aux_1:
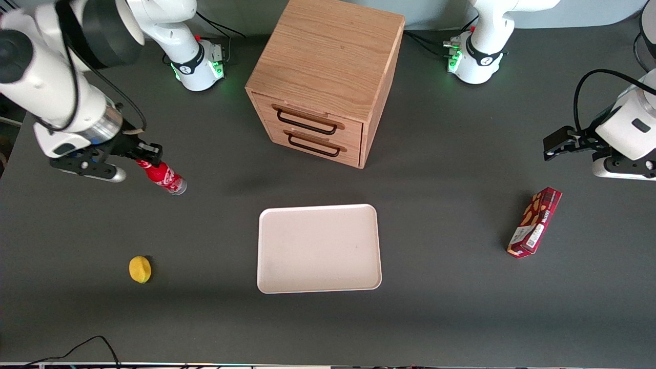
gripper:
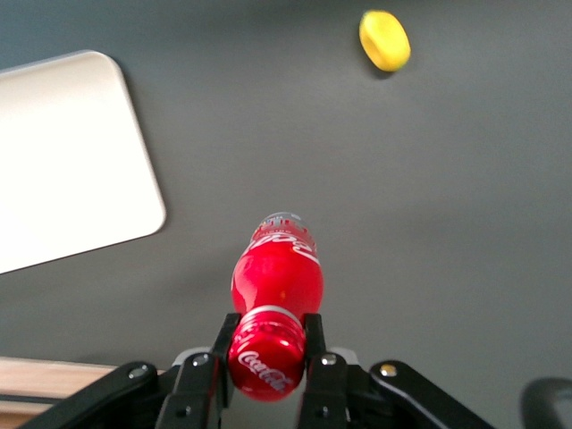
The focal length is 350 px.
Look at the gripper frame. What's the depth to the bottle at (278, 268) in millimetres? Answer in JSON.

{"estimate_mm": 168}

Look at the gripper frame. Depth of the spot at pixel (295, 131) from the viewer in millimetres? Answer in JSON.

{"estimate_mm": 512}

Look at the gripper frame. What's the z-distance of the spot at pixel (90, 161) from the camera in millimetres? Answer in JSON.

{"estimate_mm": 506}

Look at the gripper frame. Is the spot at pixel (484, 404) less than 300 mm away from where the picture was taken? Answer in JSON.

{"estimate": false}

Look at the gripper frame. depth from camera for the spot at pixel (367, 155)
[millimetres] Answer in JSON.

{"estimate_mm": 520}

